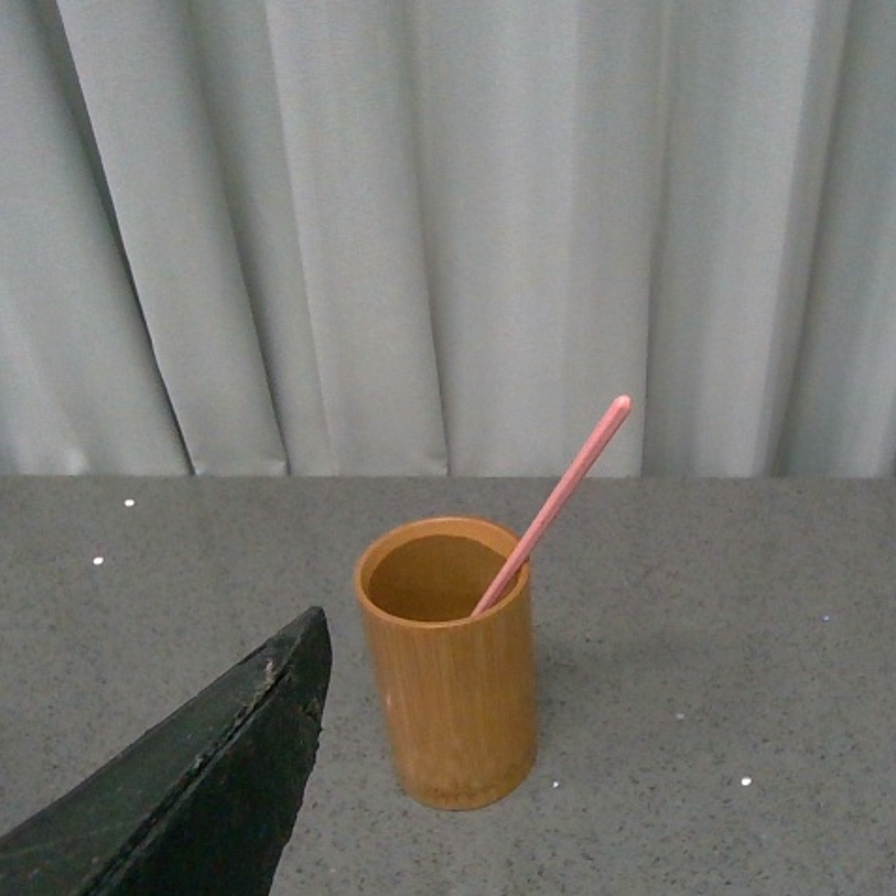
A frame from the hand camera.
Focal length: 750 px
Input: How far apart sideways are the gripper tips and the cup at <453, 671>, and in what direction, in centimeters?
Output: left 5.5
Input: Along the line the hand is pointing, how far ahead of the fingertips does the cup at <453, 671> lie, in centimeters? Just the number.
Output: 16.2
